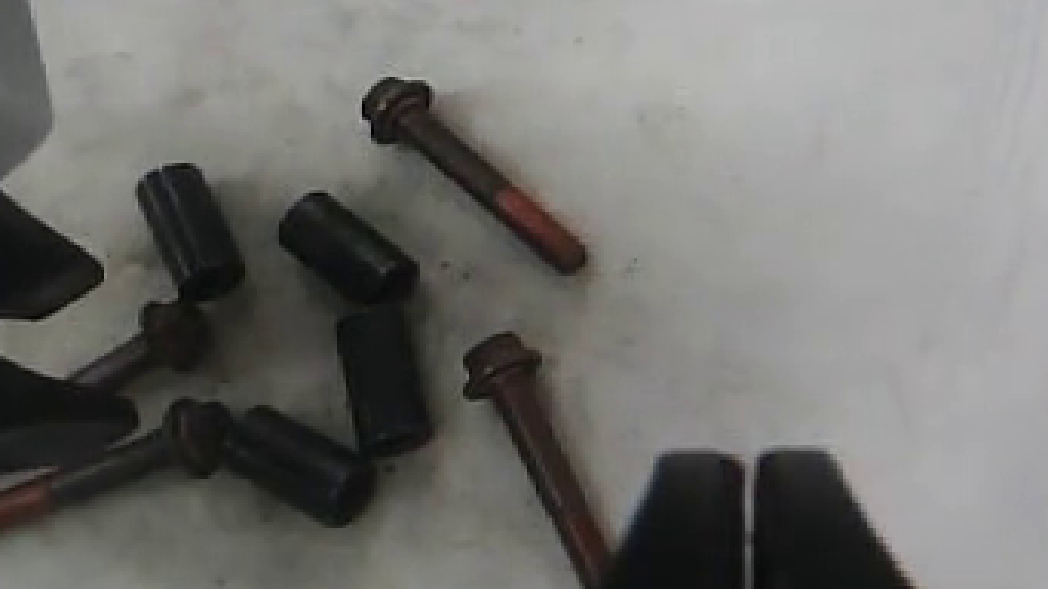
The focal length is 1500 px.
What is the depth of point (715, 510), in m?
0.10
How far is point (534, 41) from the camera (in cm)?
41.6
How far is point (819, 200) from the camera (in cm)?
38.3
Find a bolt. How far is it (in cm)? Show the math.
Location: (399, 115)
Opposite edges: (376, 86), (564, 275)
Size in pixels = √((564 - 376)² + (275 - 86)²) = 267 px
True size ≈ 7.3 cm
Depth = focal length · true size / size in pixels = 1500 · 7.3 / 267 = 41.0 cm
